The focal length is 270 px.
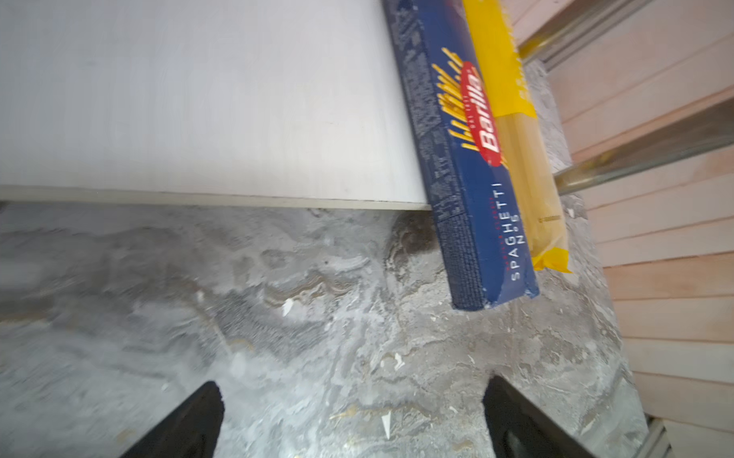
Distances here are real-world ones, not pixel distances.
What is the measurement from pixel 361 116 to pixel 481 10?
7.84 inches

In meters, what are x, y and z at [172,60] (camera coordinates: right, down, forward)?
(-0.107, -0.086, 0.145)

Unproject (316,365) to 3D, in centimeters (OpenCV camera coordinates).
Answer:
(-4.1, 10.3, 20.9)

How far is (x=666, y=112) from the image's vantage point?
1.724 feet

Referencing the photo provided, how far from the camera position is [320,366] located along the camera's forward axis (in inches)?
8.31

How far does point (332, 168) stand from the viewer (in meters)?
0.185

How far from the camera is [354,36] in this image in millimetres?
226

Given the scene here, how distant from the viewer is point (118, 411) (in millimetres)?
144

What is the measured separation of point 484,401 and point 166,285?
7.55 inches

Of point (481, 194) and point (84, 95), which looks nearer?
point (84, 95)

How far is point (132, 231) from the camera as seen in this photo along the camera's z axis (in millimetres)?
168

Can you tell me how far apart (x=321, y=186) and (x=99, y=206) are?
141 mm

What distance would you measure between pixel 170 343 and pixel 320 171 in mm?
143

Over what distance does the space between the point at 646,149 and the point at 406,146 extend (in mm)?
215

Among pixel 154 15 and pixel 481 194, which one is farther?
pixel 481 194

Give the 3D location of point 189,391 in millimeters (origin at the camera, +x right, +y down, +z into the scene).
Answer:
(-115, 98, 164)

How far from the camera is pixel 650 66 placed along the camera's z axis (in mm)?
538

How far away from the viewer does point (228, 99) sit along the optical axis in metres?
0.156

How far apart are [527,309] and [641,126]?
0.449m

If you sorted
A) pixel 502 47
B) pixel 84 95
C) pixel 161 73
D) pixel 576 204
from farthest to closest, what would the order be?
pixel 576 204 → pixel 502 47 → pixel 161 73 → pixel 84 95

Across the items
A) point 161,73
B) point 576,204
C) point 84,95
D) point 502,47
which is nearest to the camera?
point 84,95

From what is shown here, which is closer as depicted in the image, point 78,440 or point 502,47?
point 78,440

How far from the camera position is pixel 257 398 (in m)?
0.183
